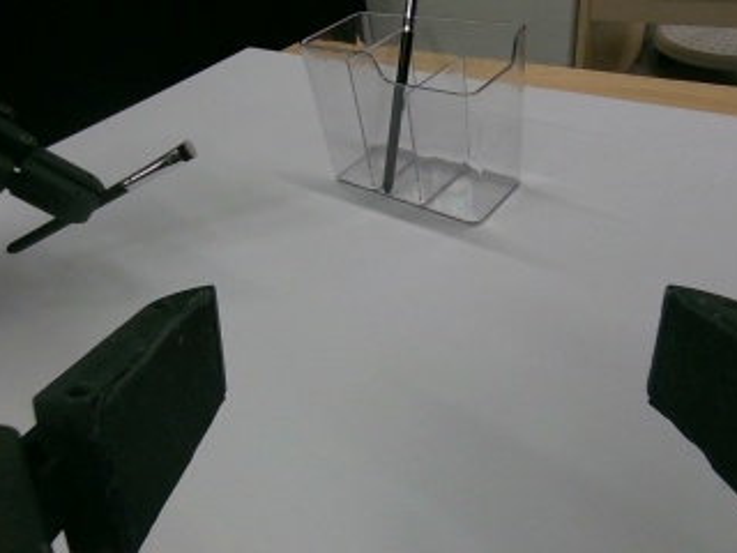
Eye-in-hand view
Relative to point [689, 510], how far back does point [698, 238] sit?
3.8 in
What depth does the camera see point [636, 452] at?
7.5 in
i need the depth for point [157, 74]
55.4 in
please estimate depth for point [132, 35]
52.1 in
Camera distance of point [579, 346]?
9.2 in
